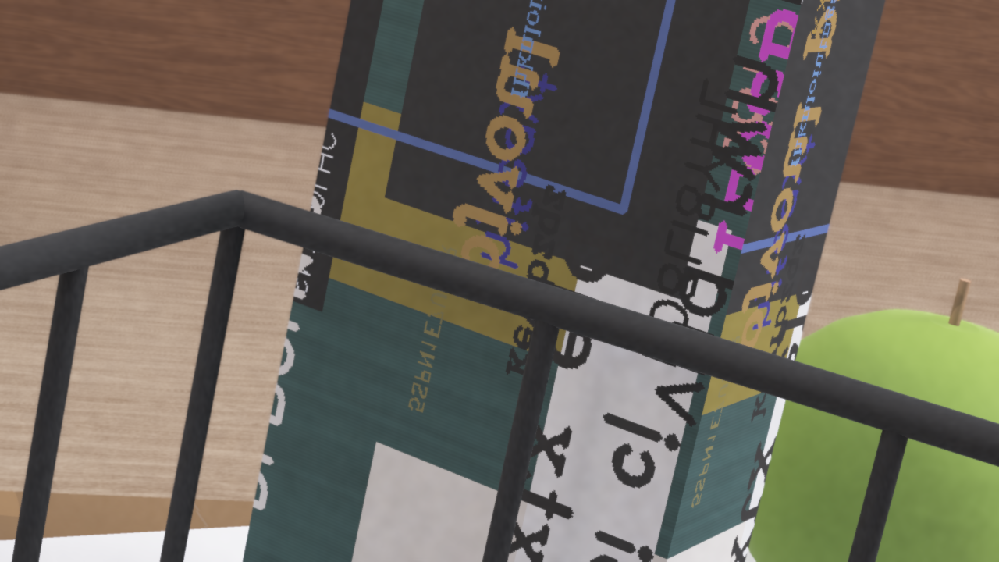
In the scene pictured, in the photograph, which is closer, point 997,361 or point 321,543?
point 321,543

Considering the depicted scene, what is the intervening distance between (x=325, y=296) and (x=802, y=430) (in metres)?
0.120

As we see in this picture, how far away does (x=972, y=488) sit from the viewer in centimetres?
48.0

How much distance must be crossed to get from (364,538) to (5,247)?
11.8 centimetres

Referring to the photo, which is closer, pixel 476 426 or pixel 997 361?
pixel 476 426

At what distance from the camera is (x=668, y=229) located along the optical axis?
1.287ft

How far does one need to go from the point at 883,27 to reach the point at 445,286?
4.408m

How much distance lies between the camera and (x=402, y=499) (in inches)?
16.77

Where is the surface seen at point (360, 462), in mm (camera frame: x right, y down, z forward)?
(-26, 33, 430)

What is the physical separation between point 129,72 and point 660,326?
3.721m

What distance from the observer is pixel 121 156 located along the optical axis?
3661 millimetres

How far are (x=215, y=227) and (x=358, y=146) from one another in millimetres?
43

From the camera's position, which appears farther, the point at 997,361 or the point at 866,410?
the point at 997,361

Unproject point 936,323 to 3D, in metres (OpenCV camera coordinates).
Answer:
(0.095, 0.009, 0.508)

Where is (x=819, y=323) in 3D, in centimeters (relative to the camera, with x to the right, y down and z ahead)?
(48.8, 6.5, 355.5)

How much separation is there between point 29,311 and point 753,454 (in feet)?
8.024

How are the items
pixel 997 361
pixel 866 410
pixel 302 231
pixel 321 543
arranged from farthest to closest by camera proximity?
pixel 997 361, pixel 321 543, pixel 302 231, pixel 866 410

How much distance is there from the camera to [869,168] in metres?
4.790

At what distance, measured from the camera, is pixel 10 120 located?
147.32 inches

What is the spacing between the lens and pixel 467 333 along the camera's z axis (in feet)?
1.361

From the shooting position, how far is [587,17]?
39.6cm

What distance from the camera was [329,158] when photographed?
1.396ft

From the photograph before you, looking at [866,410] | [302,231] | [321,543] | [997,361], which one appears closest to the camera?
[866,410]
